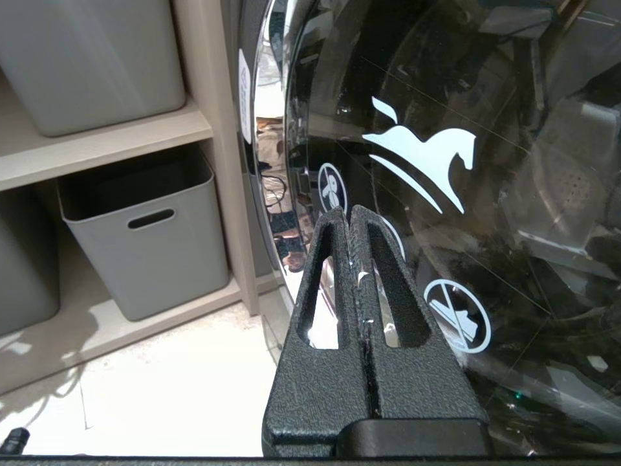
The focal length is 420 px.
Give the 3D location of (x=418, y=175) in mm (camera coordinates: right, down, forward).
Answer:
(66, -36, 255)

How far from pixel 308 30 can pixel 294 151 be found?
0.117 meters

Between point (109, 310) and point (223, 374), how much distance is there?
28.4cm

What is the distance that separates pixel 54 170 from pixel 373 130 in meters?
0.509

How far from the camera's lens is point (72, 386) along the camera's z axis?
2.597 ft

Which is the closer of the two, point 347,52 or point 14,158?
point 347,52

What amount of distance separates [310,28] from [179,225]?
509mm

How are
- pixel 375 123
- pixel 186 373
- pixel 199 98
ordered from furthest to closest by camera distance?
pixel 186 373, pixel 199 98, pixel 375 123

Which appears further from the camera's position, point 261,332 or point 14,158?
point 261,332

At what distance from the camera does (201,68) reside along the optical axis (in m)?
0.592

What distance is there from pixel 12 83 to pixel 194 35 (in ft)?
0.846

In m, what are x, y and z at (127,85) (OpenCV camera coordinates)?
(-0.280, -0.224, 0.627)

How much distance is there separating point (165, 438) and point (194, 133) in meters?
0.535

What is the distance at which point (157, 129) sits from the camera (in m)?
0.654

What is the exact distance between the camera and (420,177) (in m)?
0.254

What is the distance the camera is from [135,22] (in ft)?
1.896

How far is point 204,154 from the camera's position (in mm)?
762

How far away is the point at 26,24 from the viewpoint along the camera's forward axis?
0.524 meters

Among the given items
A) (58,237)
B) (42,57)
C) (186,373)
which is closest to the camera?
(42,57)

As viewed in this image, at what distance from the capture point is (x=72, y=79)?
1.927ft

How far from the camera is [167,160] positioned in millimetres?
857

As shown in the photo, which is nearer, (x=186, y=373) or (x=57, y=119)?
(x=57, y=119)

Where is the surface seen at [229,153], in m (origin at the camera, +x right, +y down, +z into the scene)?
(-0.126, -0.123, 0.637)
